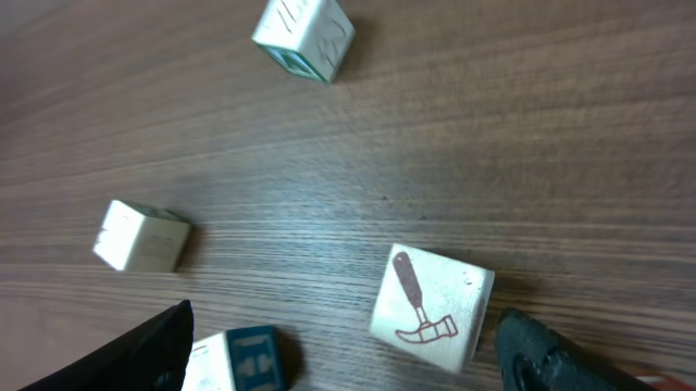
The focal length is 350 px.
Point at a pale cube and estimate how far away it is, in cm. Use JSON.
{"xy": [433, 297], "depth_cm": 10.4}
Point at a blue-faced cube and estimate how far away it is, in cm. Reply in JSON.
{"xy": [306, 32], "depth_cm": 15.2}
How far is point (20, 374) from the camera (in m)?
0.245
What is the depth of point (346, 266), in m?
0.151
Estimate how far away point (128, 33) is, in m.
0.280
